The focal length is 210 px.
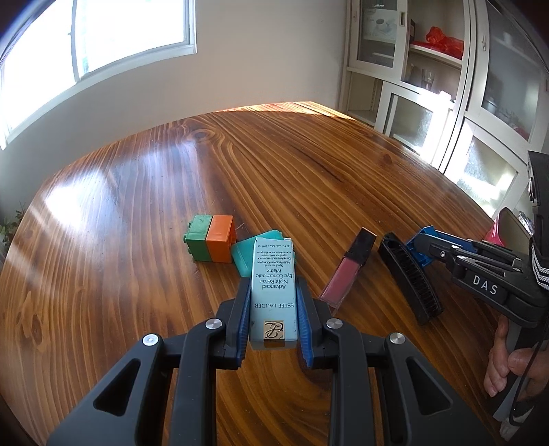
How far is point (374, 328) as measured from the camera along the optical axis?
146 millimetres

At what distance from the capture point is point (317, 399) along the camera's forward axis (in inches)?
4.31

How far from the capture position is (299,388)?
0.116 meters

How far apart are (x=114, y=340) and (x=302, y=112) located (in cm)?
64.6

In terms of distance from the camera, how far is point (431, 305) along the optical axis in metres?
0.138

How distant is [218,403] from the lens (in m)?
0.106

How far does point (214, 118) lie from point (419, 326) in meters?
0.596

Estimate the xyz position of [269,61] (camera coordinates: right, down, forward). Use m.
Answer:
(-0.008, -0.940, 0.904)

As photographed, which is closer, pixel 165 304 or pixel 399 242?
pixel 165 304

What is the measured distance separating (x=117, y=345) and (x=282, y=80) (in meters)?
1.346

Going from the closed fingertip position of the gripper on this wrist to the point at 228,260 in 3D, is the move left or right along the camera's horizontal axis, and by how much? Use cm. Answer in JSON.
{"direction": "left", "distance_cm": 3.8}

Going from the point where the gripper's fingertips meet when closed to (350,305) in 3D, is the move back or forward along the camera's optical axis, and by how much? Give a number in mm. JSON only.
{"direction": "forward", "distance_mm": 31}

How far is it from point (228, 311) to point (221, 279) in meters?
0.092

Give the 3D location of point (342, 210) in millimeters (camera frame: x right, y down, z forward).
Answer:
(87, -22, 244)

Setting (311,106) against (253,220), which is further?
(311,106)

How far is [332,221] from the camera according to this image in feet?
0.756

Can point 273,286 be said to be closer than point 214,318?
No

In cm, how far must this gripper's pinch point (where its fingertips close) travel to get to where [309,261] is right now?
7.3

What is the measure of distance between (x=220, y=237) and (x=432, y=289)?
7.76 inches

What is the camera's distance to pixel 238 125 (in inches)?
17.44

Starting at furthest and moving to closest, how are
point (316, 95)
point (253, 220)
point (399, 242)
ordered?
point (316, 95), point (253, 220), point (399, 242)

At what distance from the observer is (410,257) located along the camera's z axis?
171mm

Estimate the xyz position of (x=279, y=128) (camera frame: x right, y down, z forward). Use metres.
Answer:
(0.019, -0.222, 0.430)

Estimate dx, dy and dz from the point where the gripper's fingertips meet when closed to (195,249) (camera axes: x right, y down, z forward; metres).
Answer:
(-0.066, -0.017, 0.046)

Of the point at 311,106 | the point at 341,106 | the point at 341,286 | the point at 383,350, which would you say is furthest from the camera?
the point at 341,106

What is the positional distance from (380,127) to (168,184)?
4.212ft

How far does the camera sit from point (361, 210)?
0.805 feet
